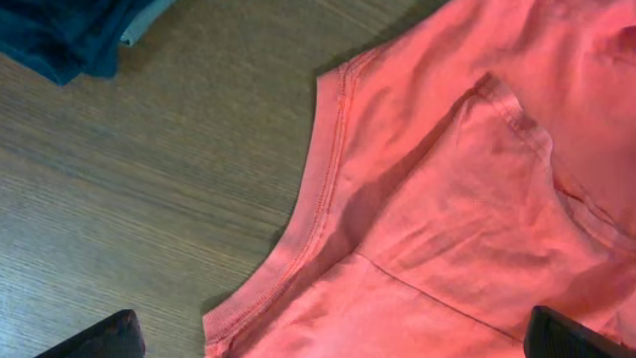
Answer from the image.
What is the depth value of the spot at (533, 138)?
Roughly 29.1 cm.
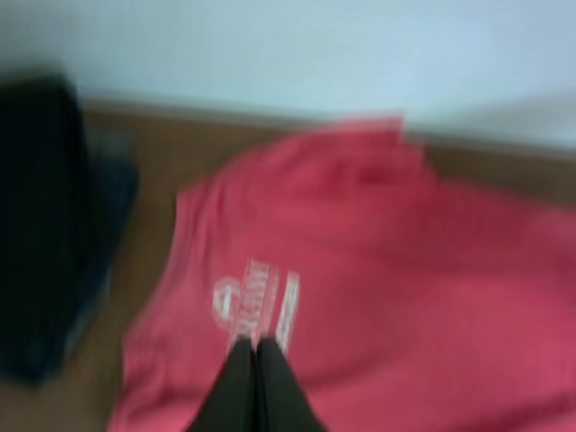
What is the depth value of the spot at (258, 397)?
Roughly 6.7 cm.
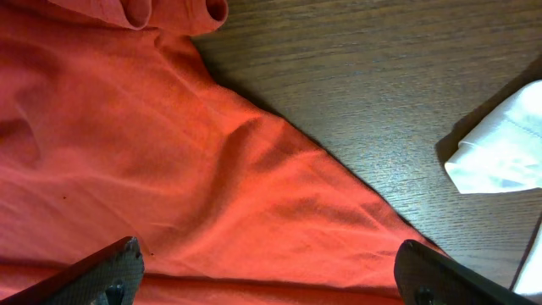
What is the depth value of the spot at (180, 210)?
Roughly 19.3 cm.
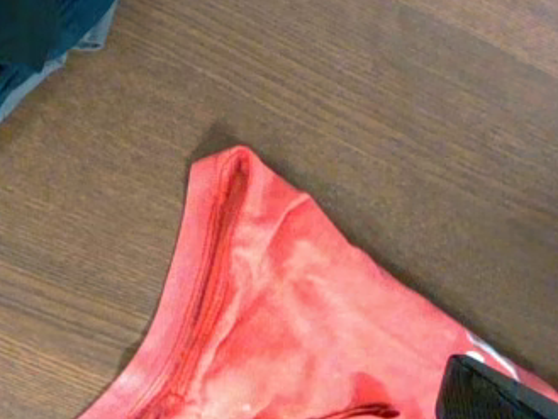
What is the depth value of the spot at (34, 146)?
Roughly 28.6 cm.
